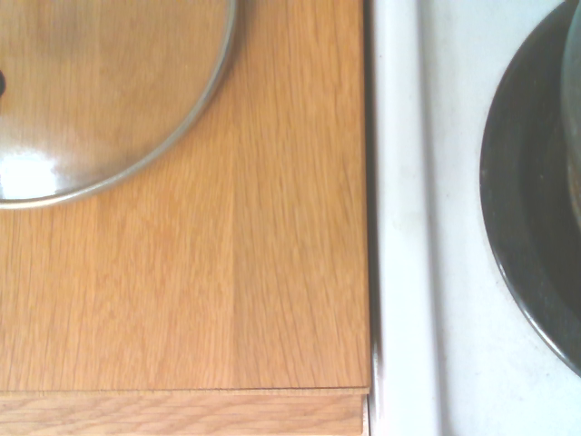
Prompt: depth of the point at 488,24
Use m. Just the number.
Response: 0.226

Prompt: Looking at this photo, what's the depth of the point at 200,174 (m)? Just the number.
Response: 0.215

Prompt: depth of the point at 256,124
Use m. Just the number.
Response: 0.216

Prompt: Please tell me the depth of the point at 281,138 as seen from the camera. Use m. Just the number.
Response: 0.215

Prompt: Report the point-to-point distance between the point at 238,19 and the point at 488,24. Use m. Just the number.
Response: 0.102

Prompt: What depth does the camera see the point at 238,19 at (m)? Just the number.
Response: 0.221

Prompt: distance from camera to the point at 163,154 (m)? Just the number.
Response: 0.217

